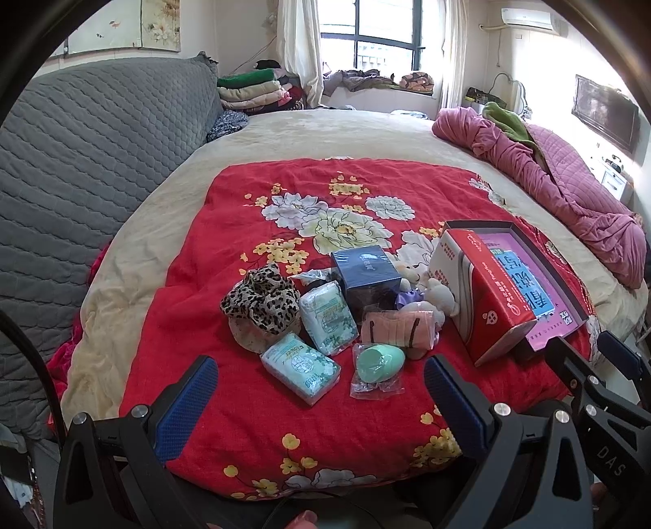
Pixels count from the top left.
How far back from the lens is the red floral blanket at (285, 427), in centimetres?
I'd estimate 23.2 centimetres.
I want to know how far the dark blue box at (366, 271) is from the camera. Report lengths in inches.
Depth: 12.4 inches.
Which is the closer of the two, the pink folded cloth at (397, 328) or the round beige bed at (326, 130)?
The pink folded cloth.
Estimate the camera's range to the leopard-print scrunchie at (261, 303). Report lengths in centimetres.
26.5 centimetres from the camera.
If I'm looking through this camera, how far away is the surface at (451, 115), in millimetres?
It's about 943 millimetres away.
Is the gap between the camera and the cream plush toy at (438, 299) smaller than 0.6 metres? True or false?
true
